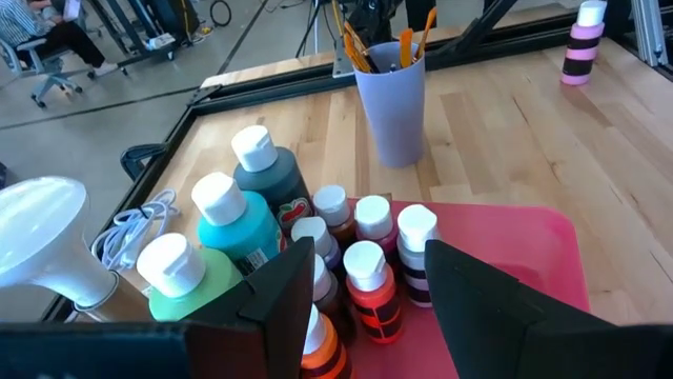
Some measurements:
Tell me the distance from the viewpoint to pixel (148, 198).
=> 505 millimetres
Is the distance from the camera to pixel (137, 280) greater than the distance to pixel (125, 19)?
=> no
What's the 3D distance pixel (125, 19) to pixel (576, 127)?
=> 4342 millimetres
